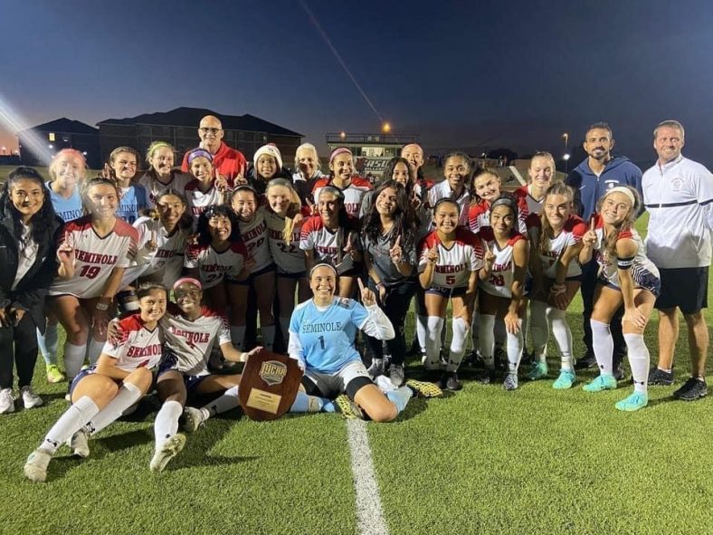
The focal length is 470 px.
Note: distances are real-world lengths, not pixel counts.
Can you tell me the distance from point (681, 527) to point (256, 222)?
138 inches

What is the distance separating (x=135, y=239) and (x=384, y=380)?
2257mm

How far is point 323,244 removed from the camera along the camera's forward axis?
13.3 feet

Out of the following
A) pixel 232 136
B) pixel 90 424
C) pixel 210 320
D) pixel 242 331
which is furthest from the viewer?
pixel 232 136

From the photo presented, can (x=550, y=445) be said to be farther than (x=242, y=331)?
No

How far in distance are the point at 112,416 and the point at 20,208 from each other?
5.23 feet

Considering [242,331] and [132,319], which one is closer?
[132,319]

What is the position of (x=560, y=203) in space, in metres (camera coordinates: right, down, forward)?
(1.60, -0.50, 3.71)

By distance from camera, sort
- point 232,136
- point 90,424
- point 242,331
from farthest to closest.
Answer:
1. point 232,136
2. point 242,331
3. point 90,424

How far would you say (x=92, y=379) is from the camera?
292 cm

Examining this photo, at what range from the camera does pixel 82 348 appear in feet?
11.7

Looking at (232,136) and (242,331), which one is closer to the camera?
(242,331)

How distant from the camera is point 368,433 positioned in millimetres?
3068

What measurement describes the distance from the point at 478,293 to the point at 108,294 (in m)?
3.01

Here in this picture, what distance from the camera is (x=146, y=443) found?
9.60 feet

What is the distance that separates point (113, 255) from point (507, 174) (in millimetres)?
35132

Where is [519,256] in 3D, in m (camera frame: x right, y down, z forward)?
(1.29, -0.09, 3.73)

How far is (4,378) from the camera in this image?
3.33 metres

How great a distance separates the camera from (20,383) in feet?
11.4

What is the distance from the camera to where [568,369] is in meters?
3.93

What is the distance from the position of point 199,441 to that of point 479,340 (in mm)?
2447

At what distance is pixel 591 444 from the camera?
2.94m

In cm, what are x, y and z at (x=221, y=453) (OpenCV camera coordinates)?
(-81, 110, 282)
